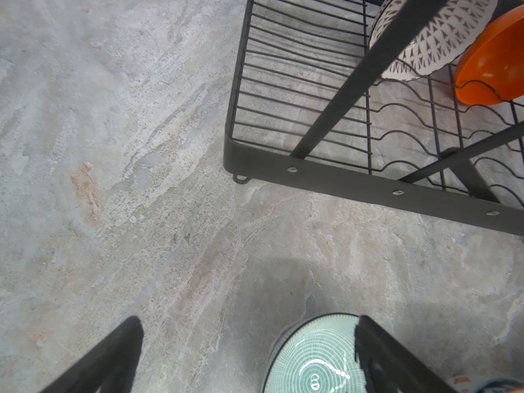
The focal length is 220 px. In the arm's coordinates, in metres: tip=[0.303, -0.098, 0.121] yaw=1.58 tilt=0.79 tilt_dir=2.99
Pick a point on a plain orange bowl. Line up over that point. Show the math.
Plain orange bowl: pixel (501, 49)
Going straight down, the gripper lands at: (227, 301)
Offset right in the image ≈ 0.325 m
Offset up in the image ≈ 0.268 m
Image right, in the arm's axes = (cos(yaw), sin(yaw)) = (cos(1.58), sin(1.58)) = (-0.009, 1.000)
Image up, in the arm's axes = (-sin(yaw), cos(yaw)) = (-1.000, -0.009)
Move = offset right · image right + offset up · image up = 0.325 · (-0.009, 1.000) + 0.268 · (-1.000, -0.009) = (-0.271, 0.323) m
New position = tip + move = (0.303, -0.098) + (-0.271, 0.323) = (0.032, 0.225) m
Distance to move = √((-0.271)² + 0.323²) = 0.422 m
Lined up already (within 0.02 m)? 0.422 ≥ 0.02, so no
